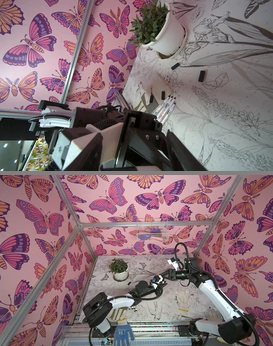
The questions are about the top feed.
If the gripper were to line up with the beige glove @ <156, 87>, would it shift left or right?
I'd say right.

